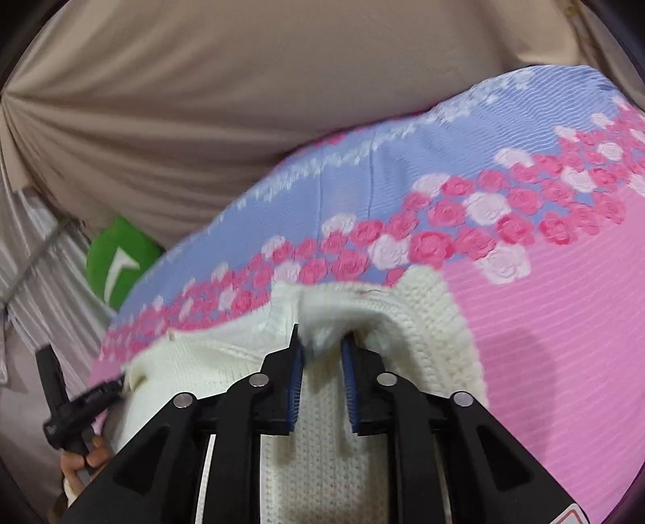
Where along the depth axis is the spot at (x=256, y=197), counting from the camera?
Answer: The camera is 41.5 centimetres from the spot at (x=256, y=197).
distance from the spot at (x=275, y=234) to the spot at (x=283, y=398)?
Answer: About 26.7 centimetres, straight-line.
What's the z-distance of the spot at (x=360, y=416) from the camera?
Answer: Depth: 6.8 centimetres.
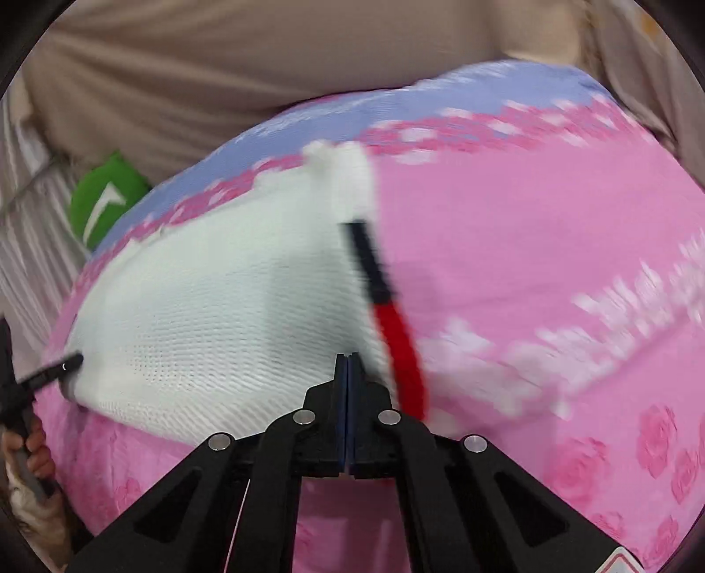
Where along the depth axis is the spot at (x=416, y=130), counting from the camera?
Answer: The camera is 28.4 centimetres from the spot at (x=416, y=130).
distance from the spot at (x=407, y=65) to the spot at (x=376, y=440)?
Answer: About 59.6 centimetres, straight-line.
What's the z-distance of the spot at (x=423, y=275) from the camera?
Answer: Depth: 16.3 centimetres.
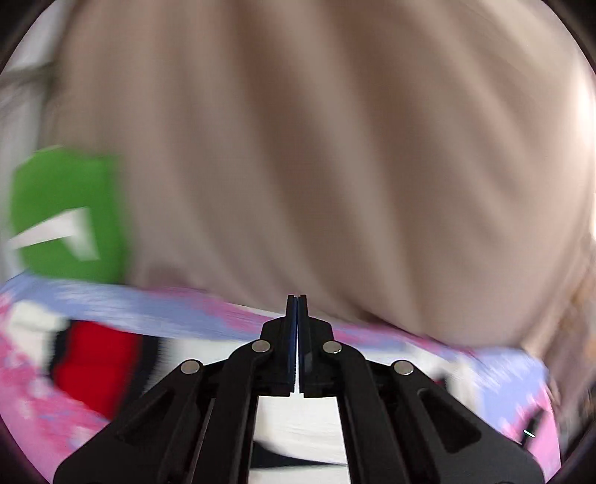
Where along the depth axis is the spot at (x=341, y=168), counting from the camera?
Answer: The camera is 24.9 centimetres from the spot at (x=341, y=168).
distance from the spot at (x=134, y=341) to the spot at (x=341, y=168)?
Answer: About 34.0 centimetres, straight-line.
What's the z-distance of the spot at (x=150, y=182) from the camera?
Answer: Depth: 29.1 centimetres.
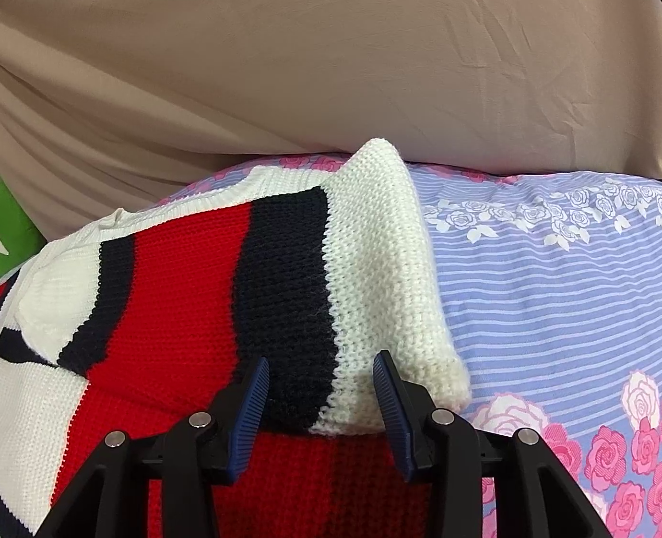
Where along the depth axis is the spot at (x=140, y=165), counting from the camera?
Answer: The camera is 32.7 centimetres from the spot at (x=140, y=165).
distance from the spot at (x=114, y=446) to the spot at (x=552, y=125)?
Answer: About 35.0 centimetres, straight-line.
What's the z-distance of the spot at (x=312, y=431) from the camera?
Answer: Depth: 11.9 centimetres.
